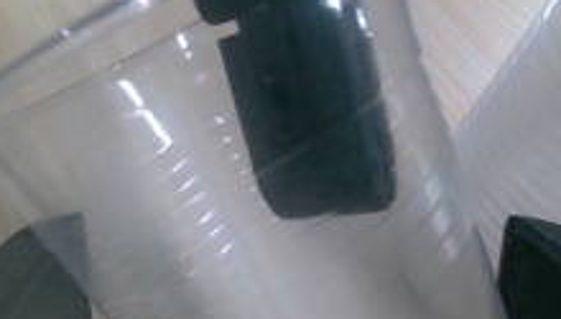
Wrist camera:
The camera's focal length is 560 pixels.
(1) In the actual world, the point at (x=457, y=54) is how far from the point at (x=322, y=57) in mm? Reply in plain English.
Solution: My estimate is 215 millimetres.
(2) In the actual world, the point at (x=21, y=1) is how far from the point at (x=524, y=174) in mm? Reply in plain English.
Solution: My estimate is 216 millimetres.
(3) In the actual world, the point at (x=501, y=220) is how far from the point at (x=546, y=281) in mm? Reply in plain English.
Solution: My estimate is 75 millimetres.
